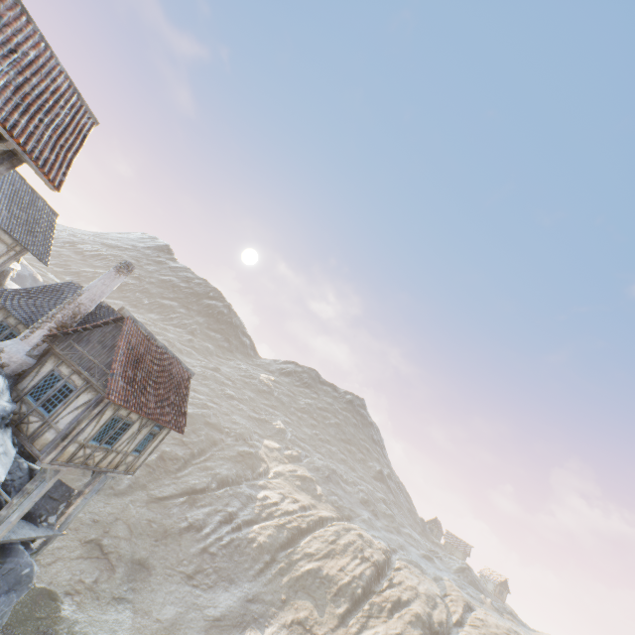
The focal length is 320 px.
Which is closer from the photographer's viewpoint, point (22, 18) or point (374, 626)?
point (22, 18)

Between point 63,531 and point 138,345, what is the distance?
9269mm

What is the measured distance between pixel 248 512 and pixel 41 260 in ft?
112

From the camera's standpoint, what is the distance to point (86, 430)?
504 inches

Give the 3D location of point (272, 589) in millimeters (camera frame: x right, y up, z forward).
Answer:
(-4308, -25989, 30297)

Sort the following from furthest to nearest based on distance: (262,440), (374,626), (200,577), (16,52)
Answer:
(262,440) > (374,626) > (200,577) > (16,52)

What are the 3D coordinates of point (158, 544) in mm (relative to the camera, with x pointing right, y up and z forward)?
(-14404, -20507, 28719)

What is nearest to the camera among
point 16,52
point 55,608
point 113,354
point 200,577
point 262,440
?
point 16,52

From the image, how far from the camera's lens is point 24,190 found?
19.0 meters

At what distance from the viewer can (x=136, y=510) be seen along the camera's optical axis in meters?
30.4

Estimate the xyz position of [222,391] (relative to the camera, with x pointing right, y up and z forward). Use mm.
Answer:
(-21562, -16821, 72250)

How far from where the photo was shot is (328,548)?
39.0 metres

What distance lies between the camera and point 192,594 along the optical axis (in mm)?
26266

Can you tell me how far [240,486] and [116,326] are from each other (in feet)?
116

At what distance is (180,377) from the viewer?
19.2 meters

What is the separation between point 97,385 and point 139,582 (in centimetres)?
2211

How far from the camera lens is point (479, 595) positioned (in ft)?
167

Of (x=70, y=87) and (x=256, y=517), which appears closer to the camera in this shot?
(x=70, y=87)

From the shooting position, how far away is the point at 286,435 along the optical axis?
234ft

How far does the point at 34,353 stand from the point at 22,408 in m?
2.31

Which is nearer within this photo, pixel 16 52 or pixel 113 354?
pixel 16 52

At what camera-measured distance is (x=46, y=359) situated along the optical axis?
545 inches

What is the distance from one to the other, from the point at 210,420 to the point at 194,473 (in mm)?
14737
